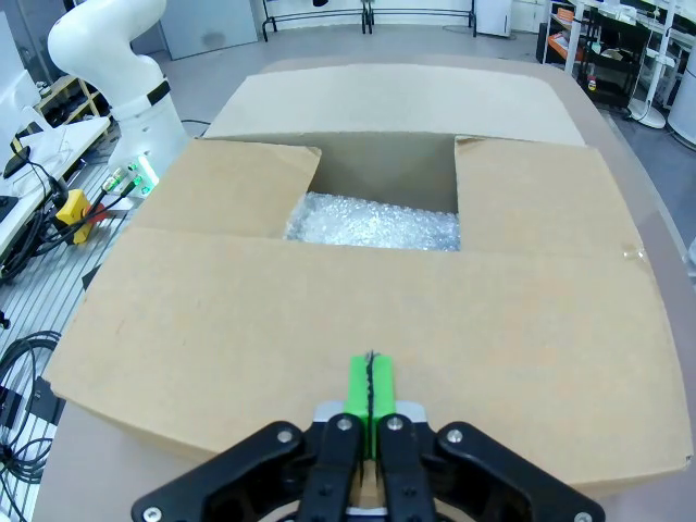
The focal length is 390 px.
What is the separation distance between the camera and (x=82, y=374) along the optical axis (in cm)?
17.5

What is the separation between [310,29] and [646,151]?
3206 millimetres

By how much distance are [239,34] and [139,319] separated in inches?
159.49

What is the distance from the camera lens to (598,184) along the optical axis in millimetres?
235

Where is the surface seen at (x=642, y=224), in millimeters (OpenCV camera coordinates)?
(321, -51, 336)

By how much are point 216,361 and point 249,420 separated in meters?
0.036

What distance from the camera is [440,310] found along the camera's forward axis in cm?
18.6

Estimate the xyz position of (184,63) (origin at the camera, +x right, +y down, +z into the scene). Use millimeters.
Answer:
(-1659, -2100, 3295)

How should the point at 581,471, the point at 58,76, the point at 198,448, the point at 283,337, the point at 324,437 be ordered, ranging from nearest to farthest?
1. the point at 324,437
2. the point at 581,471
3. the point at 198,448
4. the point at 283,337
5. the point at 58,76

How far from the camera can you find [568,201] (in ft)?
0.742

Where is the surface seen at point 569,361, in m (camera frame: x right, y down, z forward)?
(0.105, 0.043, 0.160)

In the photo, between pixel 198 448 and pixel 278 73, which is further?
pixel 278 73

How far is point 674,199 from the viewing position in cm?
157.4

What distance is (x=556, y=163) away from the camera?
25.3 centimetres

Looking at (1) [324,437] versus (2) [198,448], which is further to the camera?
(2) [198,448]

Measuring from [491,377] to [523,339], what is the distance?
2.7cm

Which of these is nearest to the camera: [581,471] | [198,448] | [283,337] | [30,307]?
[581,471]

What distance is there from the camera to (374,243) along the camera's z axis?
0.855 feet

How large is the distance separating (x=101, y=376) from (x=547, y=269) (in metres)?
0.250

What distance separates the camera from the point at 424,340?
0.579ft

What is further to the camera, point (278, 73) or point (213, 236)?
point (278, 73)

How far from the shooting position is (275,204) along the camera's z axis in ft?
0.843
